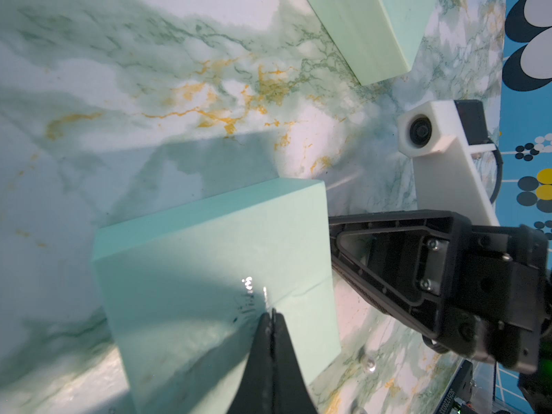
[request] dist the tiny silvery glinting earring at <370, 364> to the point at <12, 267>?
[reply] Approx. 245 mm
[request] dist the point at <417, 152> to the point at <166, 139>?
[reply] Approx. 161 mm
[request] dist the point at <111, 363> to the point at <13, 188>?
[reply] Approx. 72 mm
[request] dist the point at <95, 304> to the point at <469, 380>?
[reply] Approx. 568 mm
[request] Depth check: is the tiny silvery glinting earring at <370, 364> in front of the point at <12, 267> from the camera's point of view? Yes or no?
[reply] No
